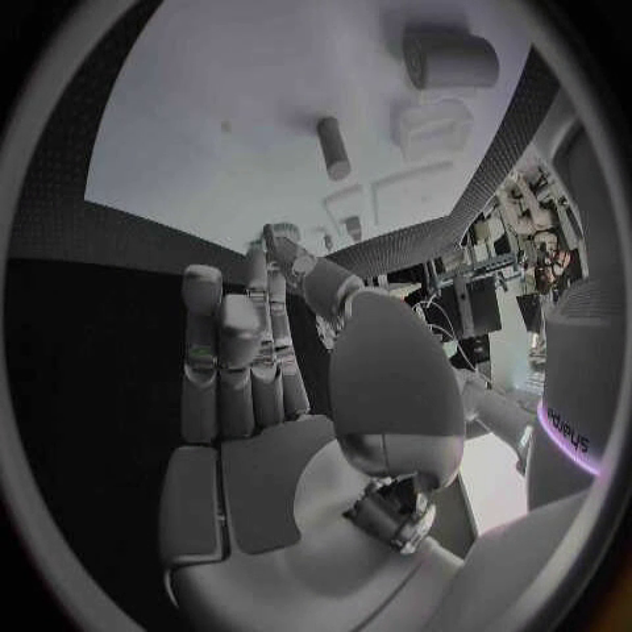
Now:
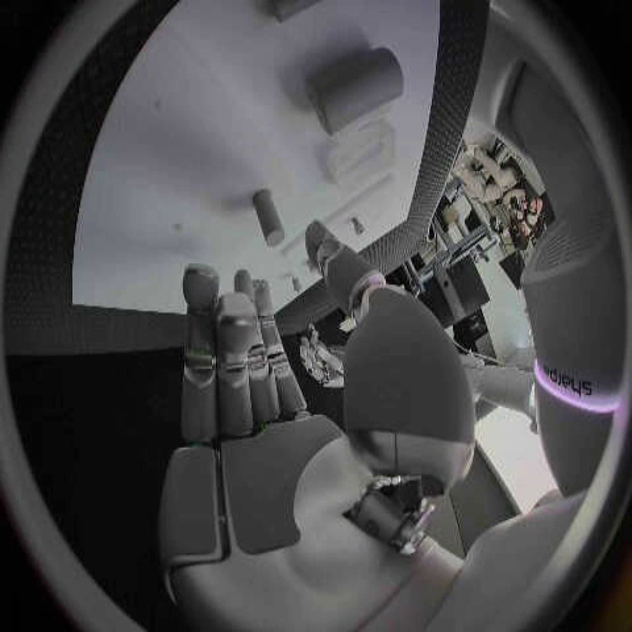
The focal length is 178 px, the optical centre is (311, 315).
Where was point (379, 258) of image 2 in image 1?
[411, 245]
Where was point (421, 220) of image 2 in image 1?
[462, 222]
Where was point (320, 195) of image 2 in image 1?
[382, 152]
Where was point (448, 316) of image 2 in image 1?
[458, 330]
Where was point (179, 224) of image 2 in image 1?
[228, 125]
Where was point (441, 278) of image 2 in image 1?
[459, 290]
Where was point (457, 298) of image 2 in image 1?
[471, 314]
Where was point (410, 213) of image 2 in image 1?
[454, 211]
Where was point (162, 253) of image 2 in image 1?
[199, 156]
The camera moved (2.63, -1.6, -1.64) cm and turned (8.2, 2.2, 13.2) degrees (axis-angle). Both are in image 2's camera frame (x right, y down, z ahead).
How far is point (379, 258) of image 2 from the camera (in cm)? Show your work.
Same point in image 1: (411, 245)
Lens distortion: too large to triangulate
Estimated depth ≈ 48.6 cm
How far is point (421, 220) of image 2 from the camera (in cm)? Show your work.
Same point in image 1: (462, 222)
Lens distortion: too large to triangulate
Estimated depth ≈ 39.2 cm
